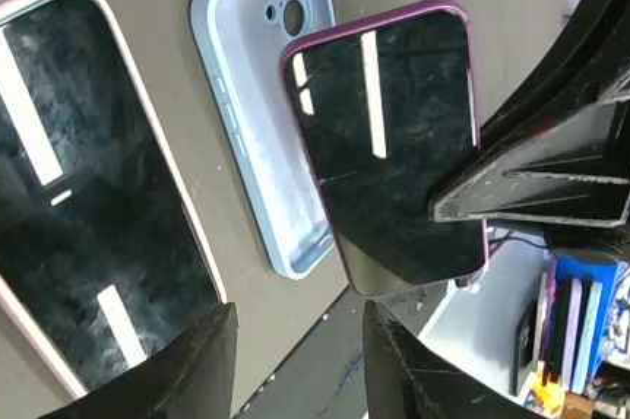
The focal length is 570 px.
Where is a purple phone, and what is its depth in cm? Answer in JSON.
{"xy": [379, 86], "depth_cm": 21.5}
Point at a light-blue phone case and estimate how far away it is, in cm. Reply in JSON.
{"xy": [243, 43], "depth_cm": 23.6}
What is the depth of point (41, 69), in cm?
16.3
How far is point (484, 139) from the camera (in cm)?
24.0
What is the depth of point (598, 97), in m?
0.202
